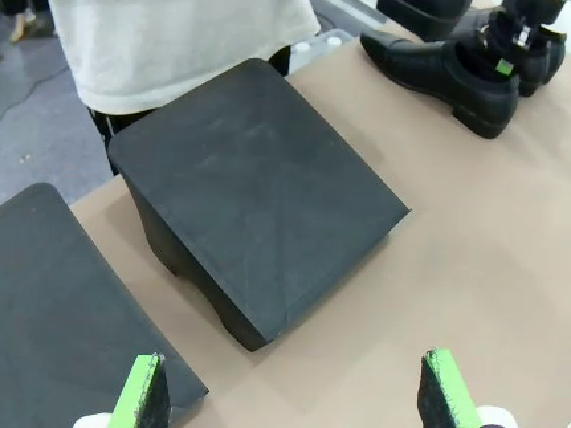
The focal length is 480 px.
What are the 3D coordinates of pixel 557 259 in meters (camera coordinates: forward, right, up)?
(0.558, 0.357, -0.056)

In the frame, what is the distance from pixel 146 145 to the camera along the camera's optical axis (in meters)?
0.455

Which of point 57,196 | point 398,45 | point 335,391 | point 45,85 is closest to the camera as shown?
point 57,196

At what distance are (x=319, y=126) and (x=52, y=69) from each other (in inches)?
77.58

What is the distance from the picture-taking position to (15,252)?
1.250ft

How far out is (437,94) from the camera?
66.9 centimetres

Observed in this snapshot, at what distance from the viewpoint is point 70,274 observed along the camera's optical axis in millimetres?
388

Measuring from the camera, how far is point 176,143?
1.526 feet

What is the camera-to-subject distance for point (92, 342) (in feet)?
1.219

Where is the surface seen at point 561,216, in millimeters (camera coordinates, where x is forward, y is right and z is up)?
(598, 388, 0)

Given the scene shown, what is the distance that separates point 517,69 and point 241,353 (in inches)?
22.33

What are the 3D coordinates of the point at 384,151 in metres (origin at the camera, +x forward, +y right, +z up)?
(0.631, 0.133, 0.084)

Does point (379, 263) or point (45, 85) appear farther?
point (45, 85)

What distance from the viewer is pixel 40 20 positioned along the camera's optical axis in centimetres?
213.9

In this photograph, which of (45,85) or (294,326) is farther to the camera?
(45,85)

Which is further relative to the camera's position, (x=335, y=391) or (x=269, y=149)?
(x=269, y=149)

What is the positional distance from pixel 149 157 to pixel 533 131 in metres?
0.583

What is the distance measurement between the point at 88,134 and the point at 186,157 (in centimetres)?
153.3

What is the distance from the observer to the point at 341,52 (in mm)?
744

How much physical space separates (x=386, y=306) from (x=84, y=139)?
5.316ft

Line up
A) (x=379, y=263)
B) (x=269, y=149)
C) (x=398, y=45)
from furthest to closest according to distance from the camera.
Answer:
(x=398, y=45), (x=379, y=263), (x=269, y=149)

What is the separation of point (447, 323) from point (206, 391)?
0.274 m

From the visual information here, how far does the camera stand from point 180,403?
37.3 cm
